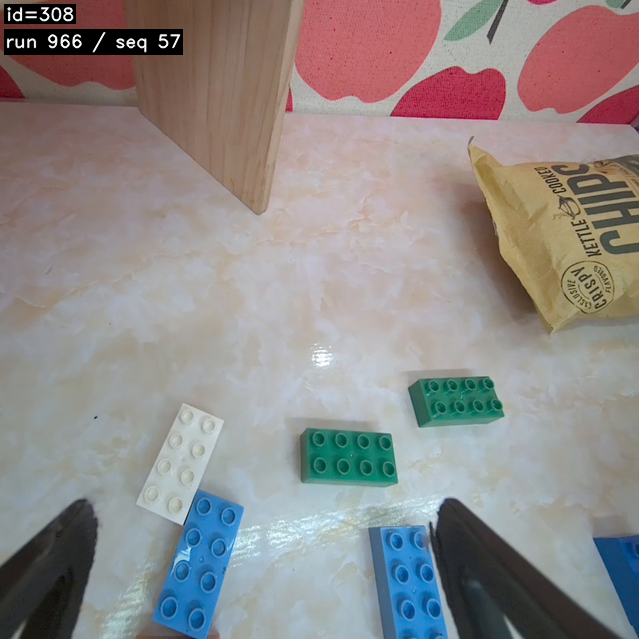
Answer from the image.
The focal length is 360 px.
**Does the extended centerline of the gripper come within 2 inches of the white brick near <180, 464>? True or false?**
False

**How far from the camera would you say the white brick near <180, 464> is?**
~9 inches

